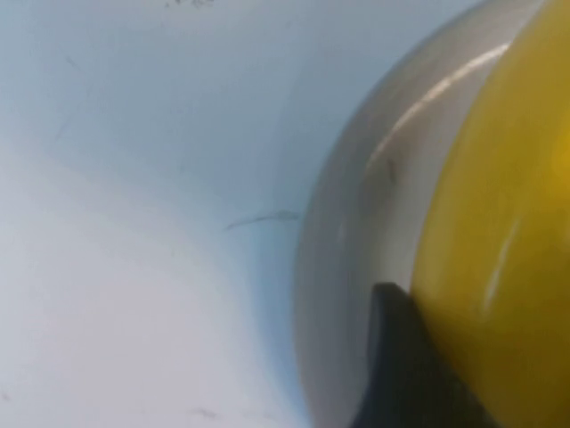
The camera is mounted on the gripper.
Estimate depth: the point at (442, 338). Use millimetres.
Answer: 107
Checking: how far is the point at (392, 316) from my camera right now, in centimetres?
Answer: 9.9
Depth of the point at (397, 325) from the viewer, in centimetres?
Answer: 9.5
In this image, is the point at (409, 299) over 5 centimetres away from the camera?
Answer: Yes.
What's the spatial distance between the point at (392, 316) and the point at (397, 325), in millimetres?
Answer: 4
